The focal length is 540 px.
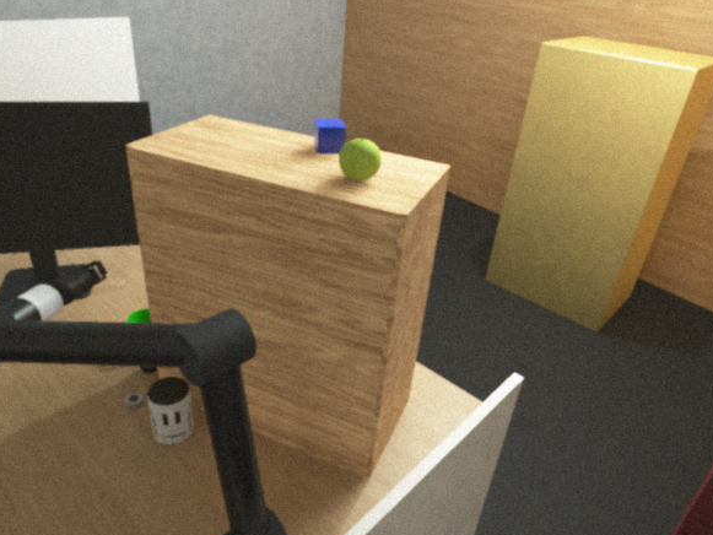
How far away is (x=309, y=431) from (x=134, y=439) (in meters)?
0.335

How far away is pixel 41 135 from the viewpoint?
4.040ft

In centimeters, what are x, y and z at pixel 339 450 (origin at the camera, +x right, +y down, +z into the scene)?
(-3.1, 33.2, 98.3)

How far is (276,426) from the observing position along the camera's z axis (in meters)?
1.024

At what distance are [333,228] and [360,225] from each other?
0.143 feet

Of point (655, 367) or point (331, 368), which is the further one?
point (655, 367)

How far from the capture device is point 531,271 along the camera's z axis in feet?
9.025

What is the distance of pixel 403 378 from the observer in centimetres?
102.7

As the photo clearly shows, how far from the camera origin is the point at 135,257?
1.579 m

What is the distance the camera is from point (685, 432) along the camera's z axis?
2105 mm

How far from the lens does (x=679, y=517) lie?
1775 millimetres

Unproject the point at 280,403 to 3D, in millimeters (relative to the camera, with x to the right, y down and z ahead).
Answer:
(-139, 248, 989)

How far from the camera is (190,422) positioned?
102.2cm

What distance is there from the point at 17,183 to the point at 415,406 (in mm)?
1054

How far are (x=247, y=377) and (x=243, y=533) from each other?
319mm

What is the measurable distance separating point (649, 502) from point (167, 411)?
5.397 feet

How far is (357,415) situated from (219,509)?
0.281 m

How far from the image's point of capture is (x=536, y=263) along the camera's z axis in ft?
8.911

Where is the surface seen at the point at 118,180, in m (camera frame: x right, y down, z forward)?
(-0.589, -0.214, 1.334)
